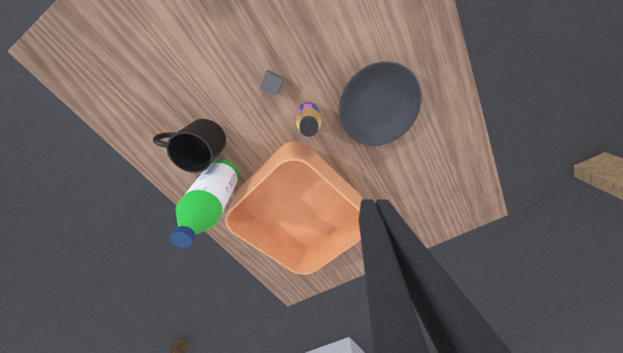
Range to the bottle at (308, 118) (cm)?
It's 35.9 centimetres away.
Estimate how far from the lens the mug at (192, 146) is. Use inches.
Roughly 18.7 inches from the viewpoint.
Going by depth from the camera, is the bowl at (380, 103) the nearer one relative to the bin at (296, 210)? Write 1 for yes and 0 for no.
1
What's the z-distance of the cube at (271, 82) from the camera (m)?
Approximately 0.400 metres.
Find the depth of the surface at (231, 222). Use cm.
Estimated at 48.8 centimetres.
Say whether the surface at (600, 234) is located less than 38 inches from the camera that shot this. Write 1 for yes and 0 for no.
0
